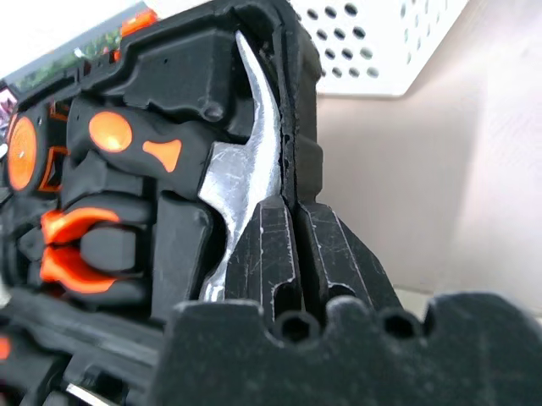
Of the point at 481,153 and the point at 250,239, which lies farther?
the point at 481,153

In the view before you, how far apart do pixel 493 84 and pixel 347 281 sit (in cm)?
20.1

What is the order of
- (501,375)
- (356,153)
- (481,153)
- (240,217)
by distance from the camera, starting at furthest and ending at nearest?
(356,153), (481,153), (240,217), (501,375)

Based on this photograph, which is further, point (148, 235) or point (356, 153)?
point (356, 153)

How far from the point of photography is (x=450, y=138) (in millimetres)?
190

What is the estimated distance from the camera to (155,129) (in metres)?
0.14

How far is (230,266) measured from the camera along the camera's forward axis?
0.234 feet

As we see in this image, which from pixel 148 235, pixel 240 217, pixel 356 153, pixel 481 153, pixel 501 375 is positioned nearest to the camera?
pixel 501 375

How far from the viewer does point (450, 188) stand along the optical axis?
0.17 meters

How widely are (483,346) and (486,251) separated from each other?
12.6 centimetres

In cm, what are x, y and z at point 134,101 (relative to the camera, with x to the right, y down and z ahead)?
(-6.3, -4.6, 15.7)

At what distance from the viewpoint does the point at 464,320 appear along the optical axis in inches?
1.77

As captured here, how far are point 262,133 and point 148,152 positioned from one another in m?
0.05

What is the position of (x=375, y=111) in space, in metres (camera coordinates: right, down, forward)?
(0.074, -0.060, 0.230)

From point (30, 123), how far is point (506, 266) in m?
0.26

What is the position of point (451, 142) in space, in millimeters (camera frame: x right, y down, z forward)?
(104, -32, 188)

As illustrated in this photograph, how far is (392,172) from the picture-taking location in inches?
7.63

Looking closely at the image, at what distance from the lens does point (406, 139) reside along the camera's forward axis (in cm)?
20.3

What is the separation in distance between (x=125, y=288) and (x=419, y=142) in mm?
175

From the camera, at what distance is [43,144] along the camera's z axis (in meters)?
0.19

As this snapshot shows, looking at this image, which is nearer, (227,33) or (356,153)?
(227,33)

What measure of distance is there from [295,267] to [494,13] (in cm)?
27.8

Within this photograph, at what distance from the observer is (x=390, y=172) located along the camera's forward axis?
0.19 m
